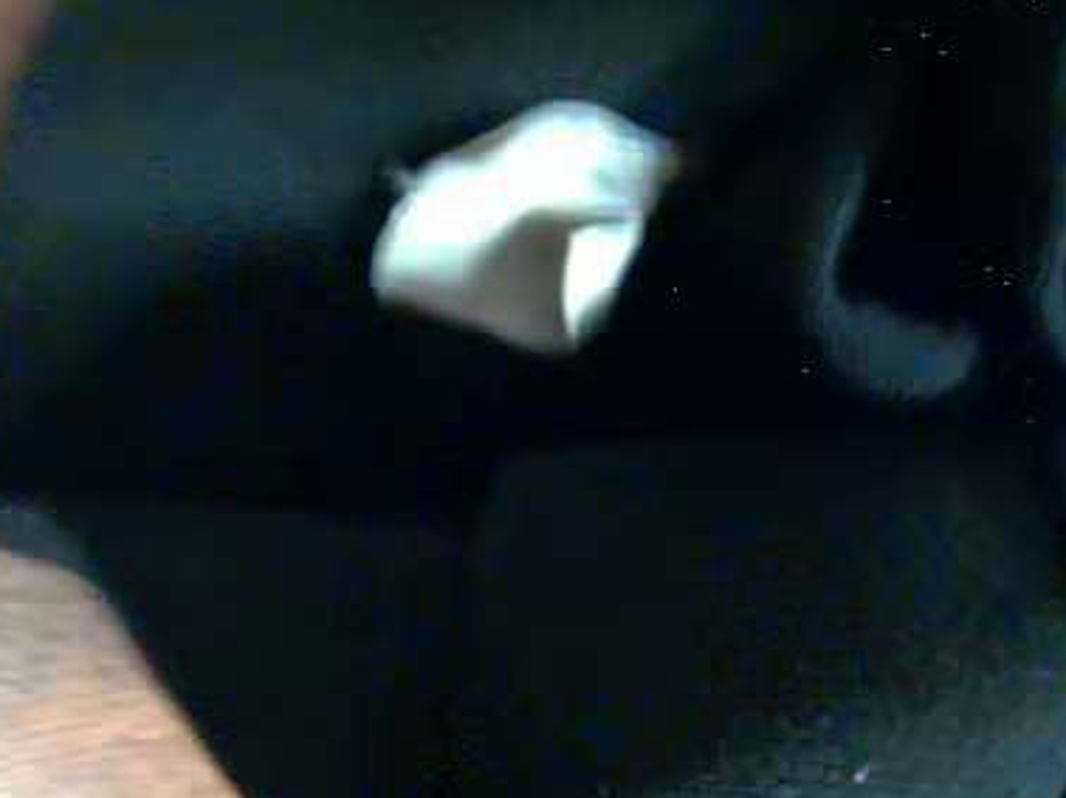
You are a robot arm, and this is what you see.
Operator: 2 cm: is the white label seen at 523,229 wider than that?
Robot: Yes
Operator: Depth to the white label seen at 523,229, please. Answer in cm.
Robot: 11.0 cm, roughly.
